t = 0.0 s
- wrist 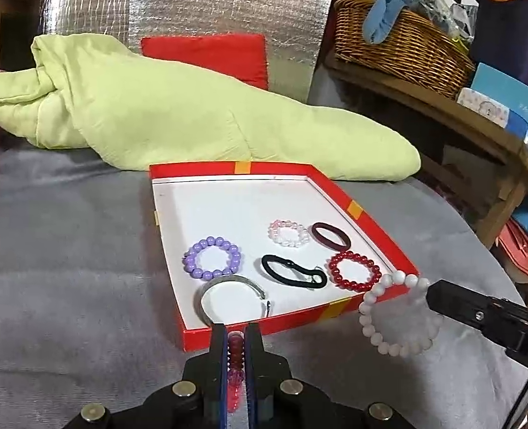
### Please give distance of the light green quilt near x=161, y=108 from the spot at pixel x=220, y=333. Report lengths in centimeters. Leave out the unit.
37.7

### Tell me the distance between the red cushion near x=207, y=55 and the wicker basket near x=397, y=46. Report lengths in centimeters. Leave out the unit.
58.4

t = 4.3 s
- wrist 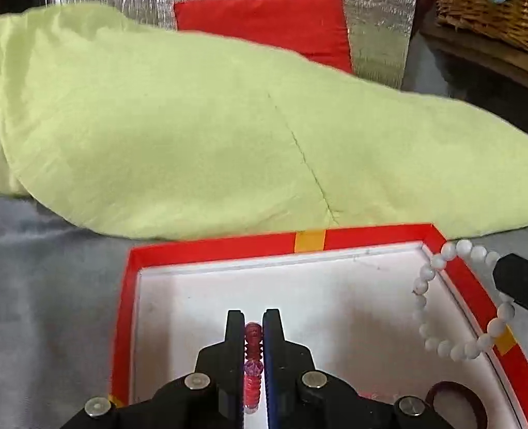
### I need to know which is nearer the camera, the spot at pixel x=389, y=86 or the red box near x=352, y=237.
red box near x=352, y=237

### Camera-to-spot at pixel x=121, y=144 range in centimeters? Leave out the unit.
22.6

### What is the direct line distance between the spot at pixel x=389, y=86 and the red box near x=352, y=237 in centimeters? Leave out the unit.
73.8

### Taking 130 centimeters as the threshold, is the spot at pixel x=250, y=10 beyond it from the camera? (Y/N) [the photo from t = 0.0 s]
N.

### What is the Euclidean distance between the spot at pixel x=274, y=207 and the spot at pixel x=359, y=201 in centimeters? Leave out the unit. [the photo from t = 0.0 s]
18.4

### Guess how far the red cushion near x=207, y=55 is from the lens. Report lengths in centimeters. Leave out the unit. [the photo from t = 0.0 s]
84.2

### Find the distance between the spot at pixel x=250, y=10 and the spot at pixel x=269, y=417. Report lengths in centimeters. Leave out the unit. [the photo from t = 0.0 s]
111.1

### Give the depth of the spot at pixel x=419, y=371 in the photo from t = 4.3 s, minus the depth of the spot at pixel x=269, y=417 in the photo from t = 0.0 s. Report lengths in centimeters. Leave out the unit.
11.6

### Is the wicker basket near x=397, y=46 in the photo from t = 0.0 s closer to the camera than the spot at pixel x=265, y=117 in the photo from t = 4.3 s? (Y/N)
N.

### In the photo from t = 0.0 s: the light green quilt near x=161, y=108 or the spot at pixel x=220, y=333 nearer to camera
spot at pixel x=220, y=333

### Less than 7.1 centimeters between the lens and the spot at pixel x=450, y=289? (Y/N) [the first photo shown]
N.

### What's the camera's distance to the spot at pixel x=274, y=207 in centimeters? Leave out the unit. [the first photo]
39.8

